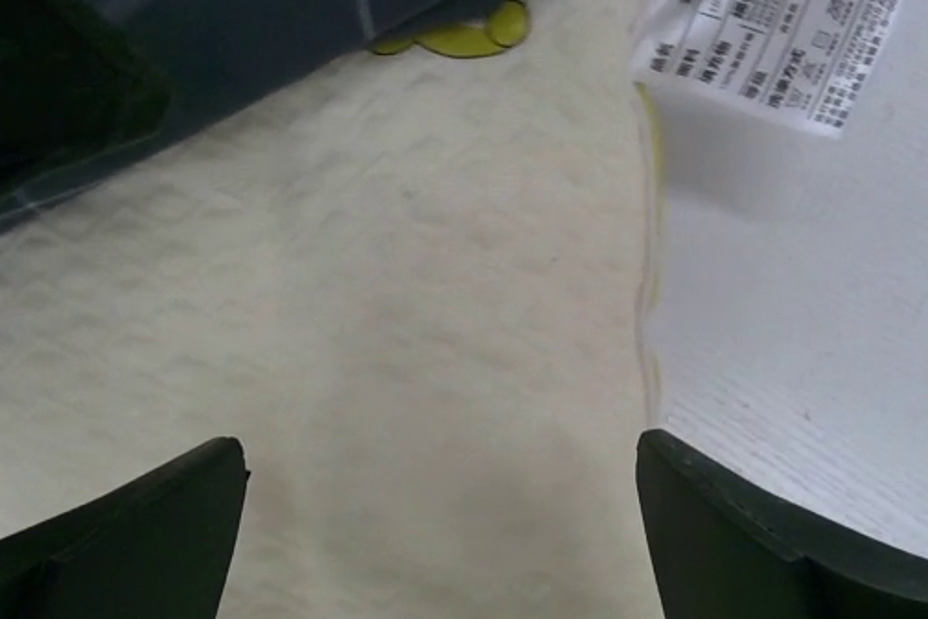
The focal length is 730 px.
Measure the sideways offset of the white label seen at (787, 54) from the jaws.
1: left 3.9 inches
2: right 3.9 inches

2

how far forward along the gripper's axis is the white label seen at (787, 54) relative to the finger tips
1: 2.4 inches
2: 4.8 inches
3: 1.2 inches
4: 9.4 inches

2

